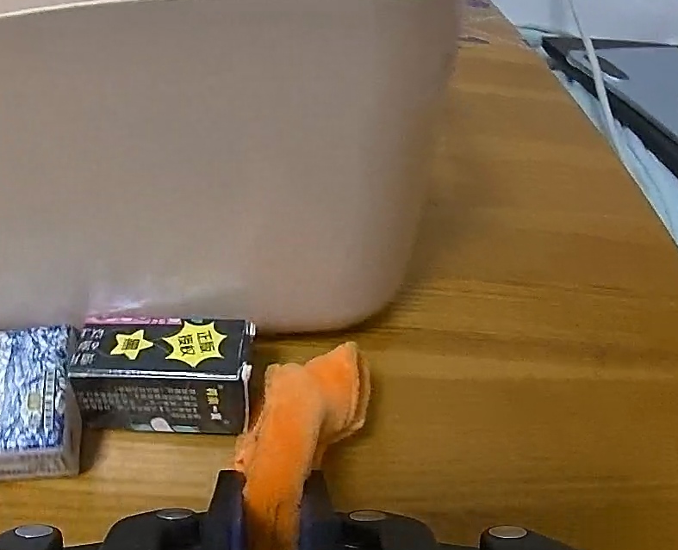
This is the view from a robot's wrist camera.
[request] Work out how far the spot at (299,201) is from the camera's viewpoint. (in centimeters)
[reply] 16.4 cm
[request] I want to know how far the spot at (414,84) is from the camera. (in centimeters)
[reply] 15.0 cm
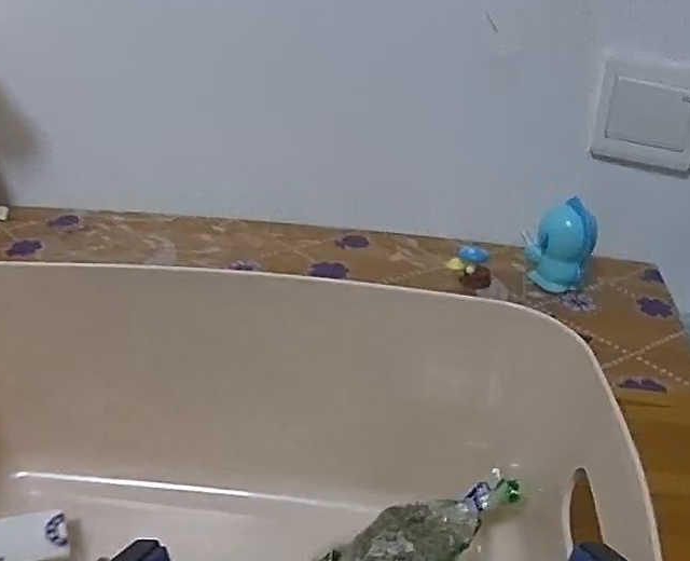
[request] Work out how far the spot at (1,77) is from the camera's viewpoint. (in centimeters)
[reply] 63.7 cm
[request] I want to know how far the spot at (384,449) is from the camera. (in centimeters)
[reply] 36.0 cm
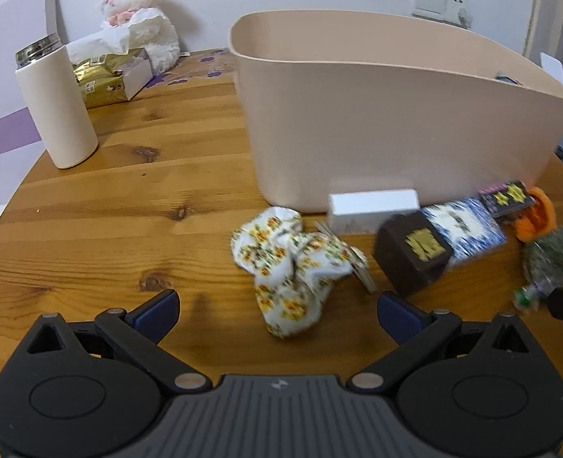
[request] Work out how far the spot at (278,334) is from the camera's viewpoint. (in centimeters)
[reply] 15.6 cm
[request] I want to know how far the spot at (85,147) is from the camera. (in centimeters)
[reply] 28.4 cm
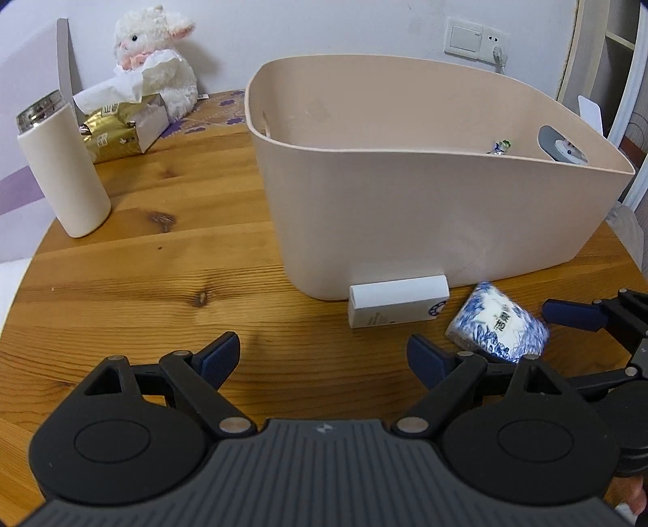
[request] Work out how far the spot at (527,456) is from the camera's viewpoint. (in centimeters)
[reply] 4.1 cm
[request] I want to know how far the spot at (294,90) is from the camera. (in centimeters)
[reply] 24.7 cm
